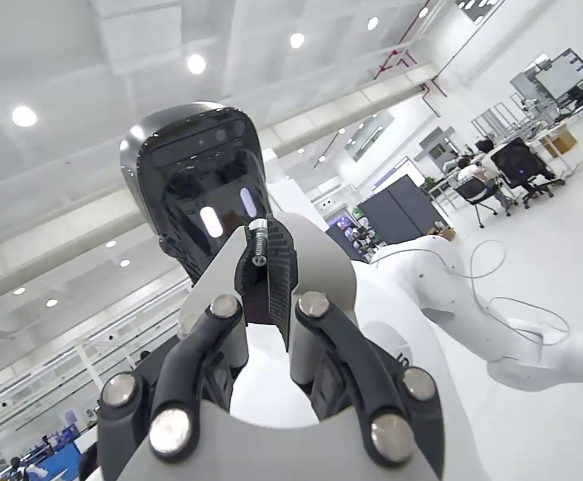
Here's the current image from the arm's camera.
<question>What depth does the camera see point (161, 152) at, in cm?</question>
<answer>28.3 centimeters.</answer>
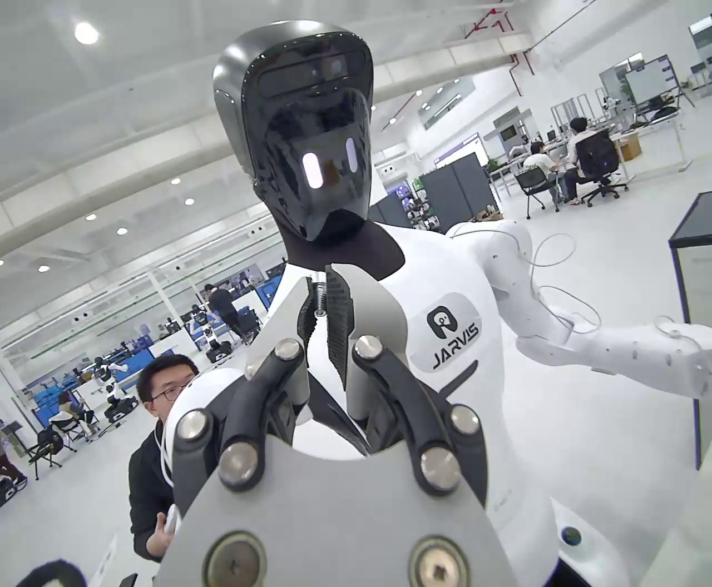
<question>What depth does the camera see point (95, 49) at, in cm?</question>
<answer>257.8 centimeters.</answer>
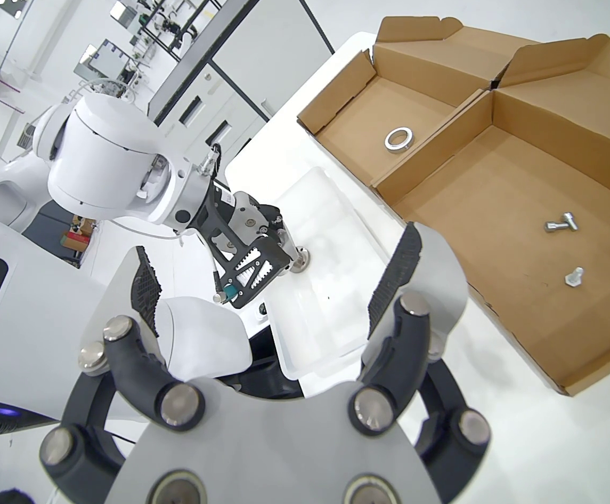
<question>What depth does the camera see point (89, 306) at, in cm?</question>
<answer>36.2 centimeters.</answer>
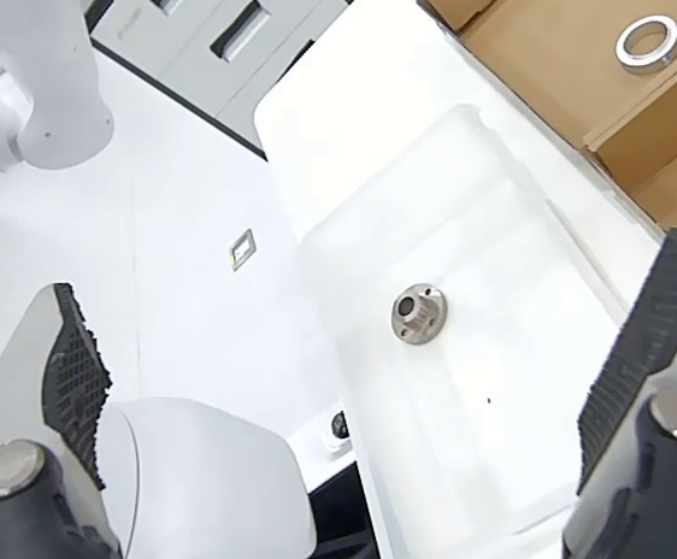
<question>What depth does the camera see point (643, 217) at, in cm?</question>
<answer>39.6 centimeters.</answer>
